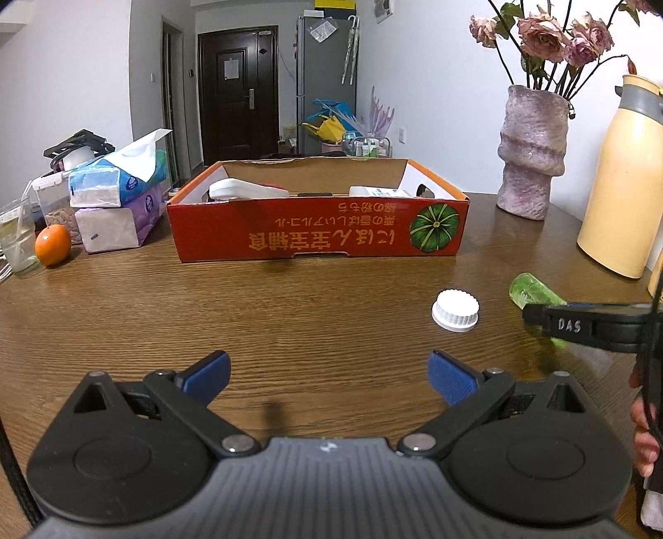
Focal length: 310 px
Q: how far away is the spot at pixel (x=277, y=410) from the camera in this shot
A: 17.7 centimeters
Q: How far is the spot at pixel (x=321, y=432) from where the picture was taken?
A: 16.4 centimeters
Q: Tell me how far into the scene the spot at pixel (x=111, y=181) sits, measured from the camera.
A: 30.8 centimeters
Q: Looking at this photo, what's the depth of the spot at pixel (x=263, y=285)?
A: 29.3 centimeters
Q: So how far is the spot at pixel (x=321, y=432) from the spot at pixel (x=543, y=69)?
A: 57.6 centimeters
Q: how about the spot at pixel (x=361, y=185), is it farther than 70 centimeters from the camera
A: no
